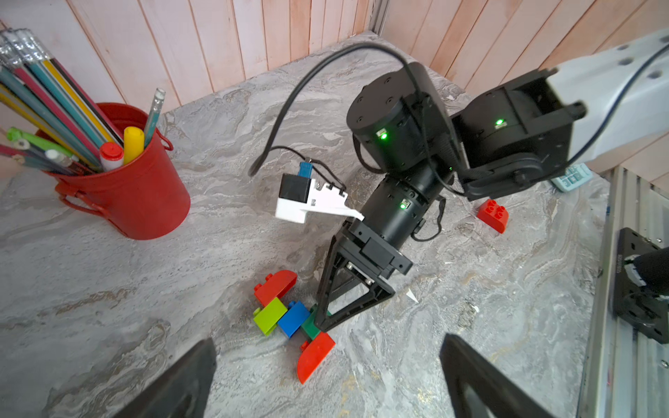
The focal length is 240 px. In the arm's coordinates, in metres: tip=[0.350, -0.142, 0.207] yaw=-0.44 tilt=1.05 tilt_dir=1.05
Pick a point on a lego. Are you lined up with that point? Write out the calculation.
Lego: pixel (286, 319)
Spot straight below the gripper: (305, 365)
Gap right in the image: about -0.021 m
Gap up in the image: about 0.039 m
Image right, in the arm's axes = (cos(yaw), sin(yaw)) = (cos(-0.44), sin(-0.44)) = (0.905, -0.426)
Image up, in the arm's axes = (-sin(yaw), cos(yaw)) = (0.426, 0.905)
Move = gap right * image right + gap up * image up = -0.021 * (0.905, -0.426) + 0.039 * (0.426, 0.905) = (-0.002, 0.044) m
Goal = tip + move = (0.350, -0.142) + (-0.002, 0.044) = (0.348, -0.098) m
Distance to move = sqrt((-0.002)^2 + 0.044^2) = 0.044 m
Lined up (within 0.02 m)? 0.044 >= 0.02, so no
